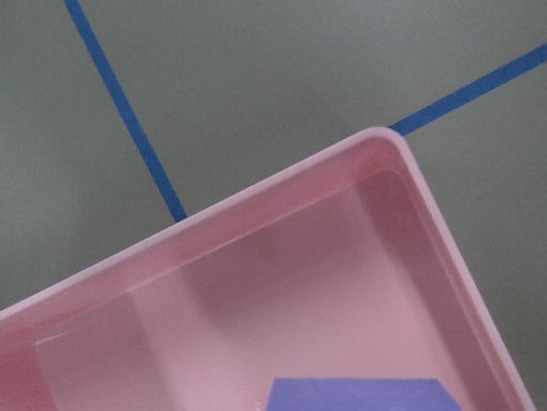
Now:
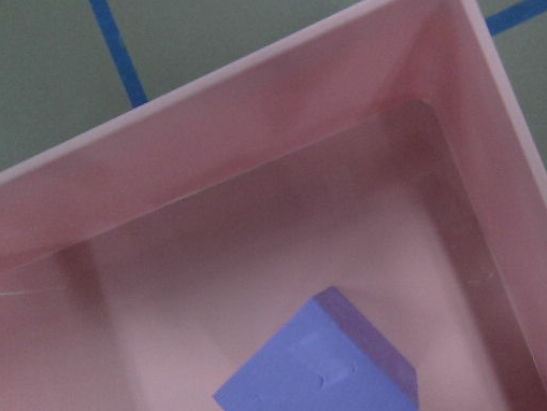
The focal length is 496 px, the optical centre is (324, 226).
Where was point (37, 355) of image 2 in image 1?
[94, 389]
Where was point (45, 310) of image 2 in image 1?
[97, 349]
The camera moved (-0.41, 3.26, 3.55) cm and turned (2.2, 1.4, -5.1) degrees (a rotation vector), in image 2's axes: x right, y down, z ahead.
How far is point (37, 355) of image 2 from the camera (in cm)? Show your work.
Same point in image 1: (94, 389)
Lens distortion: small
Corrected for the turn = (94, 389) rotated by (-2.2, -1.4, 5.1) degrees = (61, 390)
Shift in y = 390 − 355 = 35 px
Pixels from centre = 390 − 226 = 164 px
Depth = (focal length × move down − pixels from centre × move ahead) / shift = (496 × 3.26 − 164 × 3.55) / 35 = (1616.96 − 582.2) / 35 = 1034.76 / 35 = 29.6 cm
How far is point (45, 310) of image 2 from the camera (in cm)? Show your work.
Same point in image 1: (97, 349)
Lens distortion: small
Corrected for the turn = (97, 349) rotated by (-2.2, -1.4, 5.1) degrees = (69, 349)
Shift in y = 349 − 310 = 39 px
Pixels from centre = 349 − 226 = 123 px
Depth = (focal length × move down − pixels from centre × move ahead) / shift = (496 × 3.26 − 123 × 3.55) / 39 = (1616.96 − 436.65) / 39 = 1180.31 / 39 = 30.3 cm
